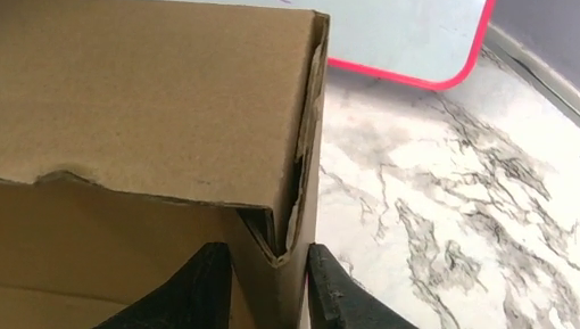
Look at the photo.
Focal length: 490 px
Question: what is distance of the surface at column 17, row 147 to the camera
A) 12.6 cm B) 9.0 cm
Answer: B) 9.0 cm

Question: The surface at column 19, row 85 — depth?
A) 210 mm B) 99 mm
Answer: B) 99 mm

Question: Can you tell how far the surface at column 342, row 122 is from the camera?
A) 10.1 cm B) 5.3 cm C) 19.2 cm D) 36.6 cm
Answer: D) 36.6 cm

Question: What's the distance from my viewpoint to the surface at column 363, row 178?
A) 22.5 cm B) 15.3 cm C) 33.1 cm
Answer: C) 33.1 cm

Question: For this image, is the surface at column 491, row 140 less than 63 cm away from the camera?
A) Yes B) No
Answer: A) Yes

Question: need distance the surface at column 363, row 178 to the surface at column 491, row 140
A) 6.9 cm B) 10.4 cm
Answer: B) 10.4 cm

